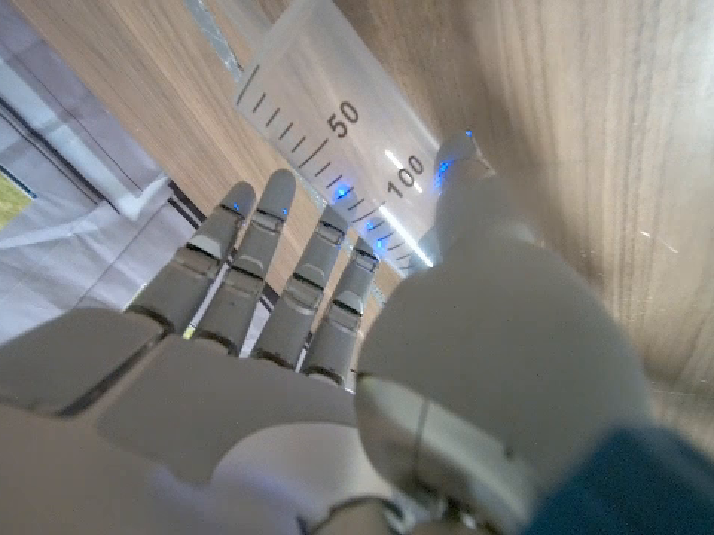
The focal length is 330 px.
**is the spot at (231, 122) nearer to camera compared to the spot at (582, 176)
Options: Yes | No**
No

**What is the range offset of the spot at (78, 109) behind the spot at (713, 51)?
Options: 387 mm | 215 mm**
215 mm

**Please report the distance between the lens and the spot at (497, 146).
Options: 137 mm | 345 mm | 217 mm | 86 mm**
217 mm

